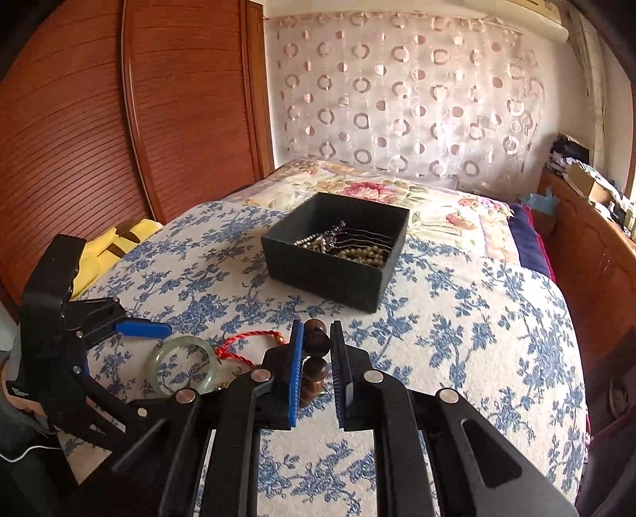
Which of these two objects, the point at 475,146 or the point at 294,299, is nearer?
the point at 294,299

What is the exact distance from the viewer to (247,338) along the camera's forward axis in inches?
8.49

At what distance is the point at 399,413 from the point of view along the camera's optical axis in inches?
2.19

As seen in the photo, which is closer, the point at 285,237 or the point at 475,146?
the point at 285,237

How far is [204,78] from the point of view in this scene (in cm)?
77.3

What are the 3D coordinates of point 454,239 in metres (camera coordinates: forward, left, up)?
(0.815, -0.518, 0.108)

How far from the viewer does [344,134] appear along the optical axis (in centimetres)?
188.3

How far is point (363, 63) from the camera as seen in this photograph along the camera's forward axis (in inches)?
55.43

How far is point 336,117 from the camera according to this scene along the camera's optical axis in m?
1.812

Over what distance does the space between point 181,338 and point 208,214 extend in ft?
0.925

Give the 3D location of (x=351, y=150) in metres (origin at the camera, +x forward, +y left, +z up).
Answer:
(1.954, -0.303, 1.023)

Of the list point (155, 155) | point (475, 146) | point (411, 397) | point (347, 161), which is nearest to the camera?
point (411, 397)

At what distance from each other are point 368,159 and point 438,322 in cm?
202.3

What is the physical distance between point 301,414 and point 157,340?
16.7 centimetres

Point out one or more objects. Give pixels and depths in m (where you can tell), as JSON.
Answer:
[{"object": "black open box", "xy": [338, 255]}, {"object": "flowered pillow", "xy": [357, 186], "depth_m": 1.205}, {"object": "wooden wardrobe", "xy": [119, 119]}, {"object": "dark wooden bead bracelet", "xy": [316, 345]}]

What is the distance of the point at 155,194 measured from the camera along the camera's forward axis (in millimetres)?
791

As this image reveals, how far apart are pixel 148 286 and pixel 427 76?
6.835ft

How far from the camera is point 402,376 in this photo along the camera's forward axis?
0.177 m
